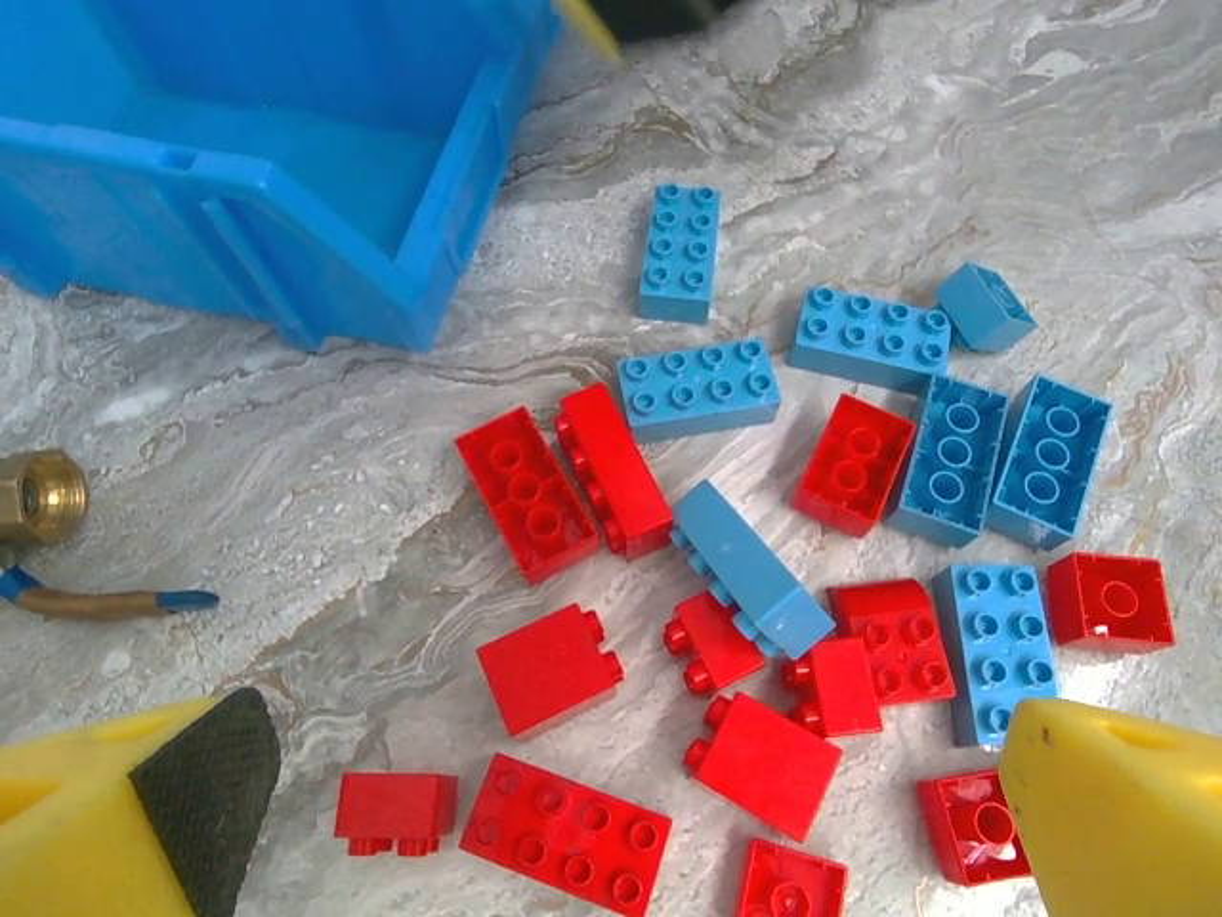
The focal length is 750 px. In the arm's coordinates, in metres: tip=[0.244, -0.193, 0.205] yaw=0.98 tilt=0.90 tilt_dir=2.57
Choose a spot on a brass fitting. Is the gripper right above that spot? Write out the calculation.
Brass fitting: pixel (44, 486)
Spot straight below the gripper: (649, 793)
Offset right in the image ≈ -0.243 m
Offset up in the image ≈ 0.113 m
Image right, in the arm's axes = (cos(yaw), sin(yaw)) = (cos(0.98), sin(0.98)) = (0.557, 0.830)
Image up, in the arm's axes = (-sin(yaw), cos(yaw)) = (-0.830, 0.557)
Move = offset right * image right + offset up * image up = -0.243 * (0.557, 0.830) + 0.113 * (-0.830, 0.557) = (-0.229, -0.139) m
Goal = tip + move = (0.244, -0.193) + (-0.229, -0.139) = (0.015, -0.332) m
Length of the move = sqrt((-0.229)^2 + (-0.139)^2) = 0.268 m
Lined up (within 0.02 m)? 0.268 >= 0.02, so no
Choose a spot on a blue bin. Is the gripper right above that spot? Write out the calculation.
Blue bin: pixel (172, 153)
Spot straight below the gripper: (649, 793)
Offset right in the image ≈ -0.153 m
Offset up in the image ≈ 0.188 m
Image right, in the arm's axes = (cos(yaw), sin(yaw)) = (cos(0.98), sin(0.98)) = (0.557, 0.830)
Image up, in the arm's axes = (-sin(yaw), cos(yaw)) = (-0.830, 0.557)
Move = offset right * image right + offset up * image up = -0.153 * (0.557, 0.830) + 0.188 * (-0.830, 0.557) = (-0.241, -0.022) m
Goal = tip + move = (0.244, -0.193) + (-0.241, -0.022) = (0.003, -0.215) m
Length of the move = sqrt((-0.241)^2 + (-0.022)^2) = 0.242 m
Lined up (within 0.02 m)? 0.242 >= 0.02, so no
